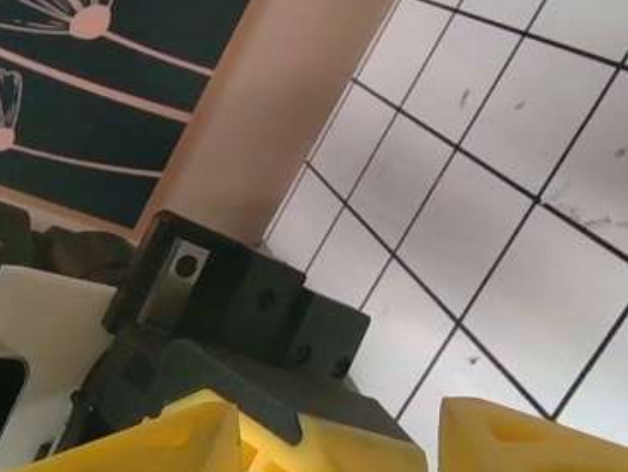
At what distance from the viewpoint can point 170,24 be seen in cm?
68.3

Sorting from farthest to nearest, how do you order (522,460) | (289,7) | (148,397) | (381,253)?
1. (289,7)
2. (381,253)
3. (148,397)
4. (522,460)

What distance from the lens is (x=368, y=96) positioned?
0.660m

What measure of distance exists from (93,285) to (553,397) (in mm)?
303

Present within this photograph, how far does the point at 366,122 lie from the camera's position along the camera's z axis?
2.128 feet

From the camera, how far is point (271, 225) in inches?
29.11

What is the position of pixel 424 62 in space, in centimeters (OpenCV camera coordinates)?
(10.0, -15.6, 59.9)

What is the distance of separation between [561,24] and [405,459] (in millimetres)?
420

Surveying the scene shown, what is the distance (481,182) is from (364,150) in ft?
0.544

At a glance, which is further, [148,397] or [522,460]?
[148,397]

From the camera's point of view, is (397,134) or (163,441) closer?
(163,441)

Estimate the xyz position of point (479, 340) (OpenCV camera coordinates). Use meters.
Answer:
(0.110, 0.069, 0.453)

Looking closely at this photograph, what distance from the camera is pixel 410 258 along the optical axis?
53.3cm

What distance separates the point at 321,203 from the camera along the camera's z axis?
67.0 cm

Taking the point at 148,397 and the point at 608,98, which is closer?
the point at 148,397

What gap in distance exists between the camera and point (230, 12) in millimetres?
698

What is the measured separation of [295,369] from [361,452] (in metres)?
0.054

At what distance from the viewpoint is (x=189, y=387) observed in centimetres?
14.4

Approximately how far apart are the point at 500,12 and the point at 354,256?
23.8 centimetres

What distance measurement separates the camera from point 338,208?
643 mm

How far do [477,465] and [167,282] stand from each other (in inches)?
4.51

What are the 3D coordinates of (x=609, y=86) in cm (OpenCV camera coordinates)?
(18.9, -9.5, 42.3)

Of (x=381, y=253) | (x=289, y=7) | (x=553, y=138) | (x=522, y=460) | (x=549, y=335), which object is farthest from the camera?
(x=289, y=7)
